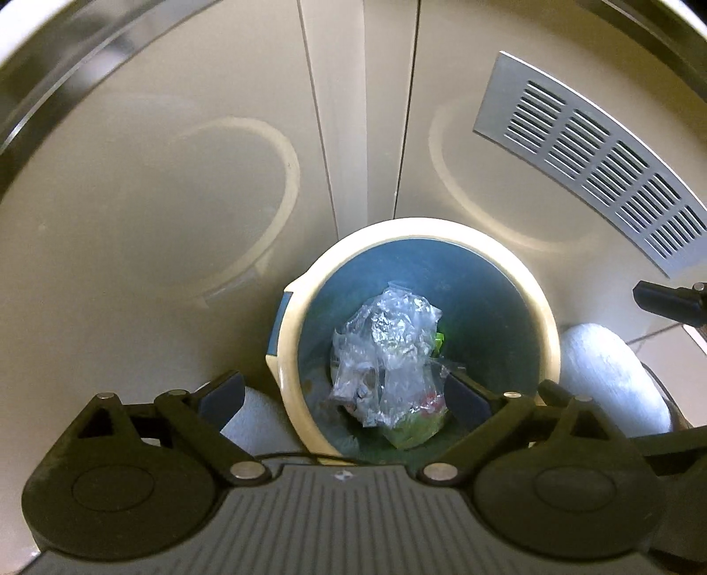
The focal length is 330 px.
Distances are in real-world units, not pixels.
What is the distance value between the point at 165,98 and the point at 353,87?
0.172 metres

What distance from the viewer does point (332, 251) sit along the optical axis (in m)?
0.335

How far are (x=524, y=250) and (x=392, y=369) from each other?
22.9 cm

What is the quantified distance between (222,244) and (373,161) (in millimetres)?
198

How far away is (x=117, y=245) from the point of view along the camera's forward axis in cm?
14.4

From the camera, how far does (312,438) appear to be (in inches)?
10.79

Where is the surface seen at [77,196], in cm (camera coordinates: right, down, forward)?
(-12.0, -4.3, 10.5)

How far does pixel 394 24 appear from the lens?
18.3 cm

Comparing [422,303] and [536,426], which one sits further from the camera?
[422,303]

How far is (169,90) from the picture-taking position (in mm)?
116

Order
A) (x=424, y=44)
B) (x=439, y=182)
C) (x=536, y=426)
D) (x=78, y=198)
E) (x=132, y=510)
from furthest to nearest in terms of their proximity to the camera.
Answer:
1. (x=439, y=182)
2. (x=424, y=44)
3. (x=78, y=198)
4. (x=536, y=426)
5. (x=132, y=510)

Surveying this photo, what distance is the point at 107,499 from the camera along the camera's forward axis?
4.1 centimetres

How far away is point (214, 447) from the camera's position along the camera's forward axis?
6.7 centimetres

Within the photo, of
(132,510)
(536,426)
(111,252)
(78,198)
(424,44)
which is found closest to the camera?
(132,510)

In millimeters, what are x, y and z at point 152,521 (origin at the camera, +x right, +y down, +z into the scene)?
(-34, 39, 39)

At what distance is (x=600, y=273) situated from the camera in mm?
258

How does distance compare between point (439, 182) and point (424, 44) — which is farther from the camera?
point (439, 182)

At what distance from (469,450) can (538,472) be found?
0.060 ft

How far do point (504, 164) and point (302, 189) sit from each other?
0.177 meters

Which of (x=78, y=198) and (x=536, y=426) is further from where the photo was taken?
(x=78, y=198)

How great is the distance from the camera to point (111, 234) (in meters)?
0.136

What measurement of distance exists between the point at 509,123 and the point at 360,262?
0.700 ft

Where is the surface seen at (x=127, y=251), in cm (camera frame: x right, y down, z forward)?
(-12.2, -2.4, 15.2)
